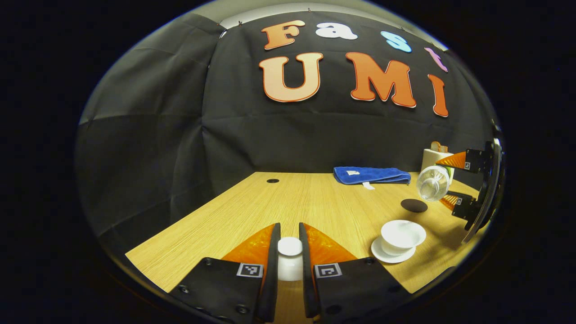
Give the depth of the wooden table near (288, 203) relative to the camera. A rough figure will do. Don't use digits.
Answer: Four hundred twenty-six millimetres.
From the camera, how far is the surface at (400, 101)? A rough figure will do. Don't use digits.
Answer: Four hundred sixty-one millimetres.
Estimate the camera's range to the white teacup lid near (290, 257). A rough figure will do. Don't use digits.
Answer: Ninety-four millimetres.
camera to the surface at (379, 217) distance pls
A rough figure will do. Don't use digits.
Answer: Two hundred ninety-three millimetres.
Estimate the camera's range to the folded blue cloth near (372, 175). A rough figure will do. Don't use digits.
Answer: Five hundred fifty-eight millimetres.
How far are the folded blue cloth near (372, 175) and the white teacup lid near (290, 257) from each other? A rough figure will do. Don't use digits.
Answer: Five hundred ninety-six millimetres.
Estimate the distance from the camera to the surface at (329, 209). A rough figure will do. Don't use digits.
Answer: Three hundred seventy-two millimetres.
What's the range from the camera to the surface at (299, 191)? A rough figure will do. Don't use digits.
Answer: Five hundred twenty-one millimetres.
